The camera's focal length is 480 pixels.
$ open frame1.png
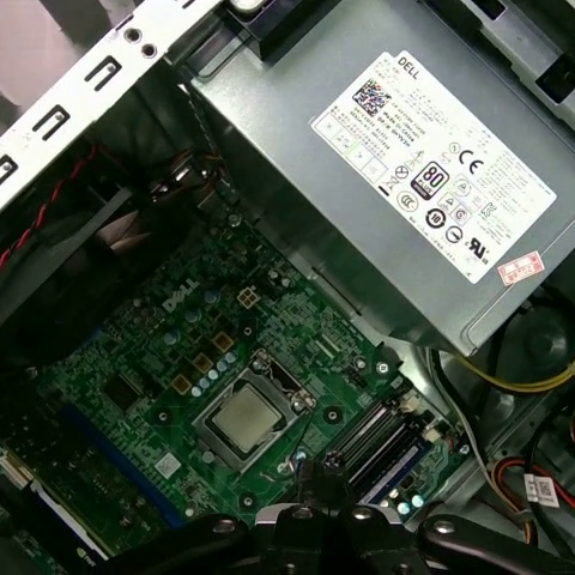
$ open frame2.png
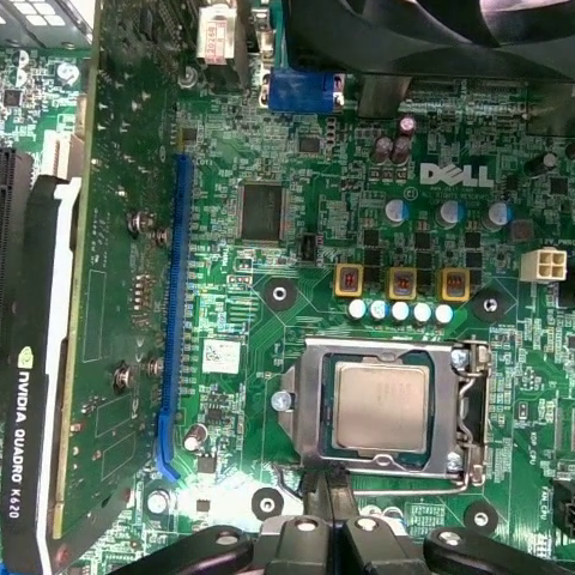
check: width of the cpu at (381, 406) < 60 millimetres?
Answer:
yes
